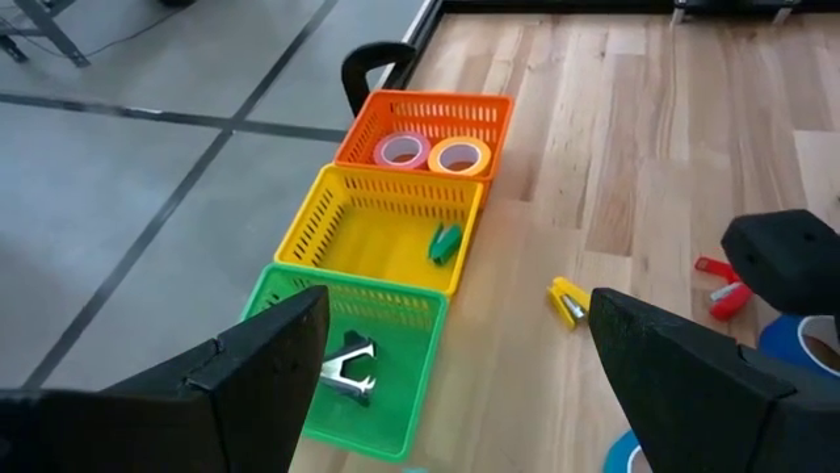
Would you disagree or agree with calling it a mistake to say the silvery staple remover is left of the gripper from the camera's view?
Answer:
disagree
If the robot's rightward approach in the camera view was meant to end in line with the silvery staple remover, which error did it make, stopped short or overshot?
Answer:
overshot
